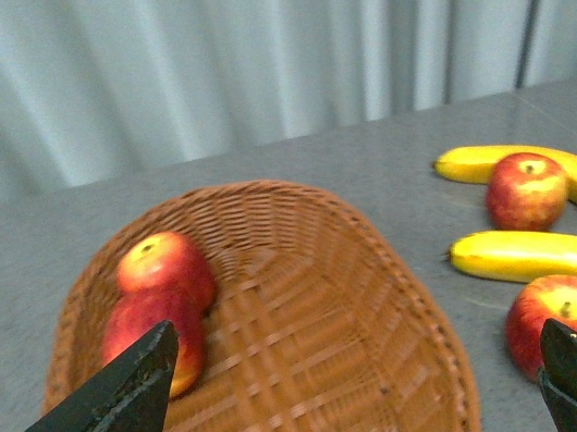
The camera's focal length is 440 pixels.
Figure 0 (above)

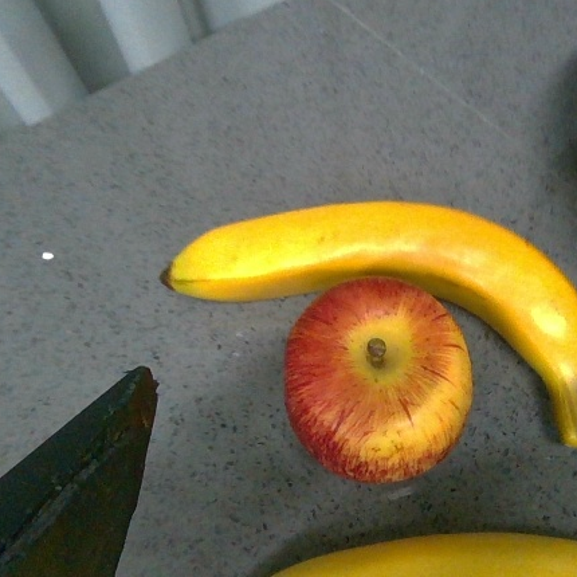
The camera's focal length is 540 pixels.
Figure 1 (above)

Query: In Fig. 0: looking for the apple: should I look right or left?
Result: right
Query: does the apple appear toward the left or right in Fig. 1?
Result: right
